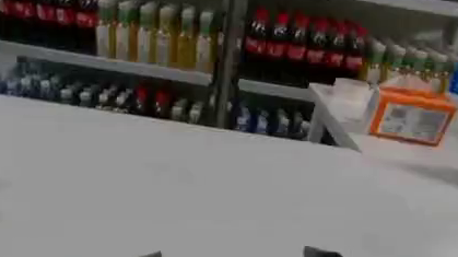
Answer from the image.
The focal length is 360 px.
the orange box depth (from camera): 71.1 cm
true length of the orange box: 16.0 cm
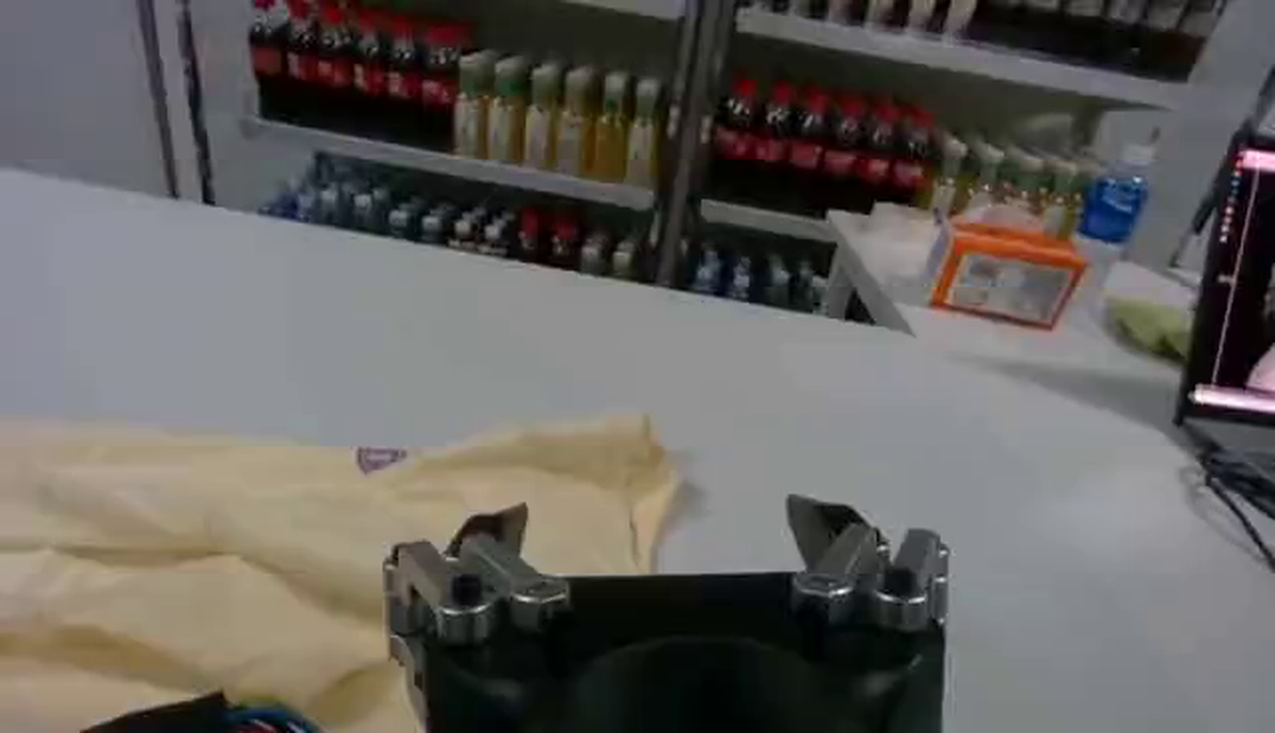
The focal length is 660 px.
the orange box depth (from camera): 74.2 cm
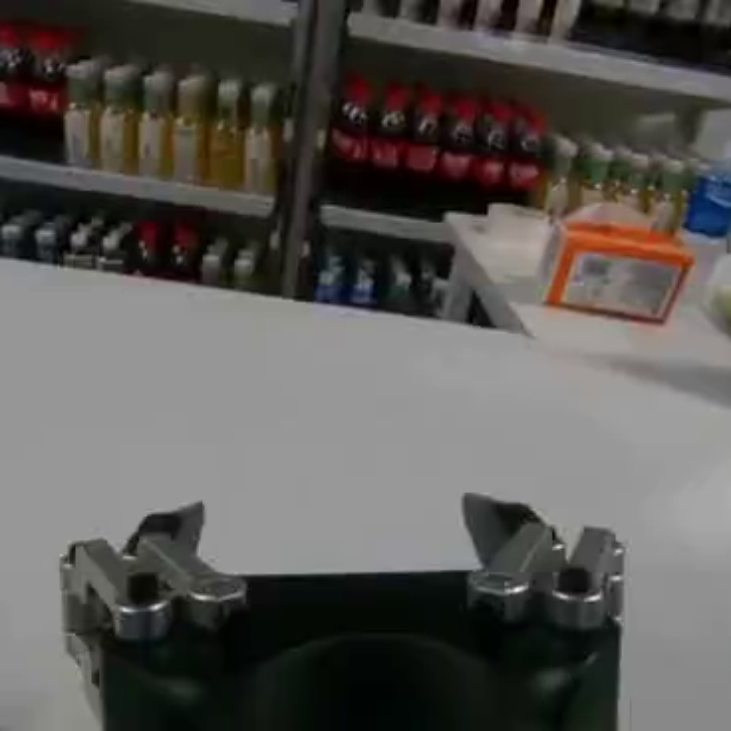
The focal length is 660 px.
the orange box depth (from camera): 75.1 cm
